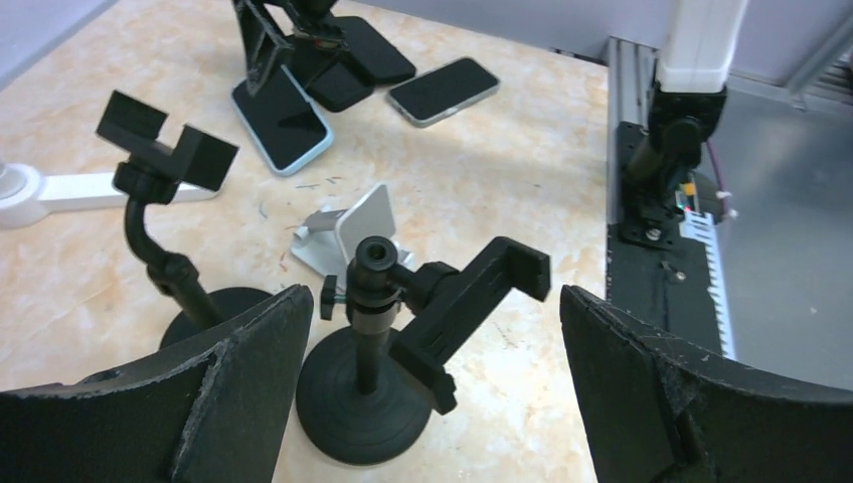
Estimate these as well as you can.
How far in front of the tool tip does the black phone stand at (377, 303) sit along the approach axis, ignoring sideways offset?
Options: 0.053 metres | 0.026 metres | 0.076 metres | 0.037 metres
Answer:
0.026 metres
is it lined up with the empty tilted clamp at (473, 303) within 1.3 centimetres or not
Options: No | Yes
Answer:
No
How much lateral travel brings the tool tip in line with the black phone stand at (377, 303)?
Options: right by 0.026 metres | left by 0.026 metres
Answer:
left by 0.026 metres
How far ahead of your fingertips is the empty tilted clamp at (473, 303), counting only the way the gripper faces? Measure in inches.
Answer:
0.4 inches
